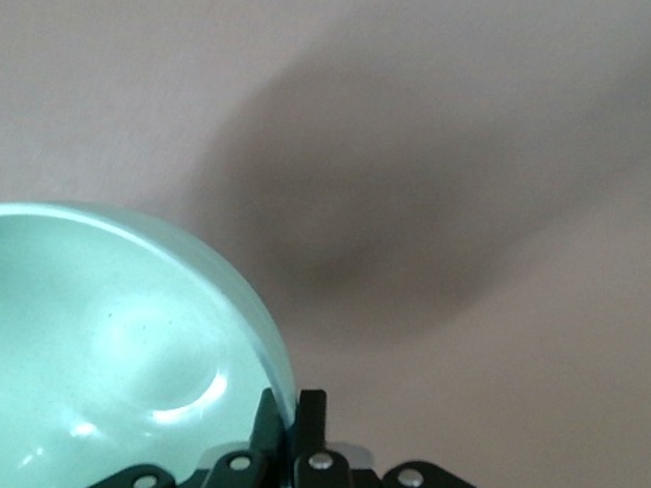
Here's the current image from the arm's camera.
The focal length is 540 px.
camera-to-surface at (230, 471) distance (centimetres):
11.7
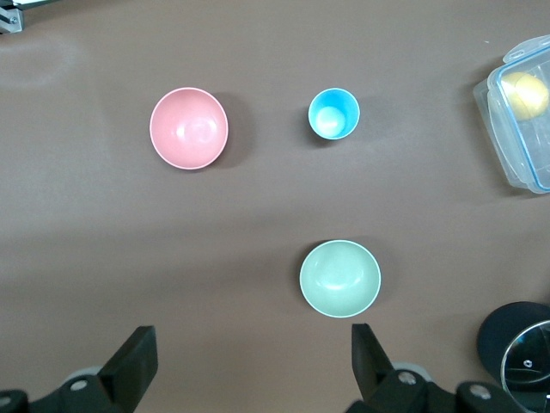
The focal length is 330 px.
camera-to-surface at (191, 49) distance (centimetres):
59.0
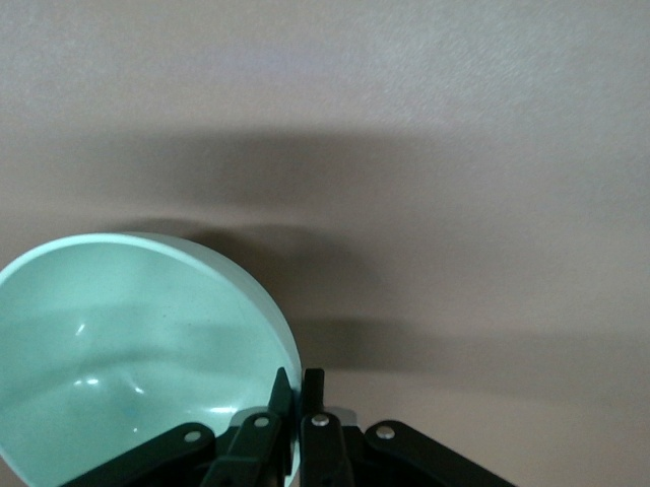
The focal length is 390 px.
camera-to-surface at (561, 392) distance (centimetres):
18.5
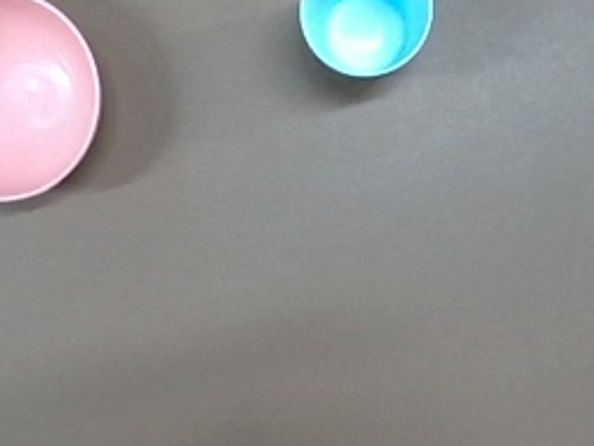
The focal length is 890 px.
camera-to-surface at (436, 203) distance (centimetres):
60.1
